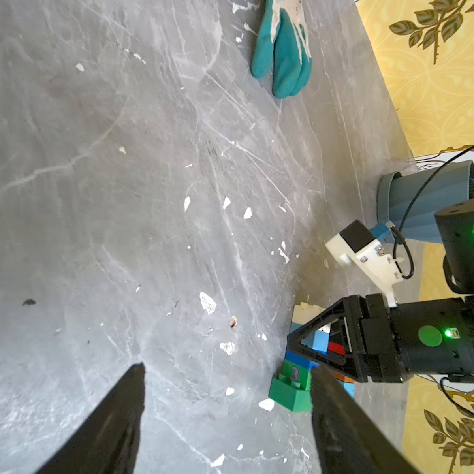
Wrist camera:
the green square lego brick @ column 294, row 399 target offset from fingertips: 7.1 centimetres right / 17.2 centimetres down / 10.2 centimetres forward
